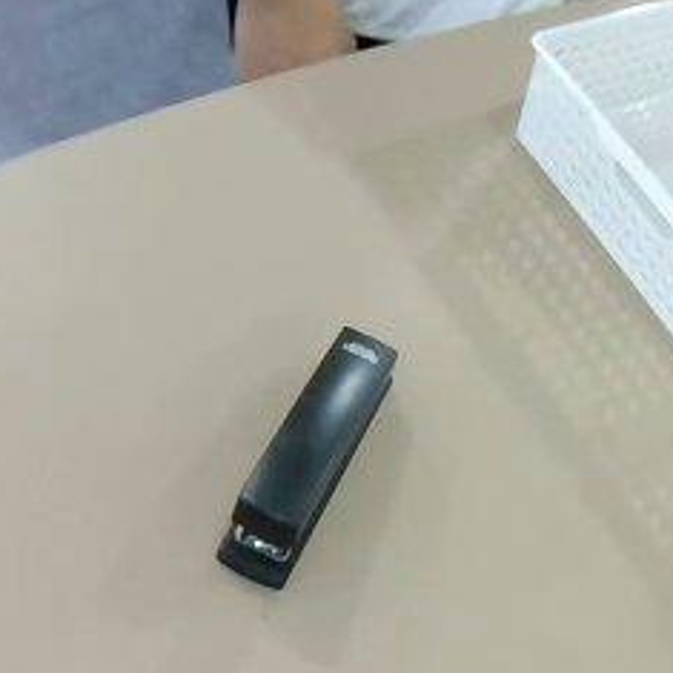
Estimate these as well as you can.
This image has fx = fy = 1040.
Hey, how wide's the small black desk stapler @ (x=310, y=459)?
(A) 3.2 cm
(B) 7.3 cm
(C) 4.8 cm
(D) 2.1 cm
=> A
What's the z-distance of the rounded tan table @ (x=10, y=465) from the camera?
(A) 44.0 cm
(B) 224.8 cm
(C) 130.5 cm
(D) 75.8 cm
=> A
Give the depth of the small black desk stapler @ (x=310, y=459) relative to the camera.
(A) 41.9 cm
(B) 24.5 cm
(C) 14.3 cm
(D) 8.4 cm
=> A
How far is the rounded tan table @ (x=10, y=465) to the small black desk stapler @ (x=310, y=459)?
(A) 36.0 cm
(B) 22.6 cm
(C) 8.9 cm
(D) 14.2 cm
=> D
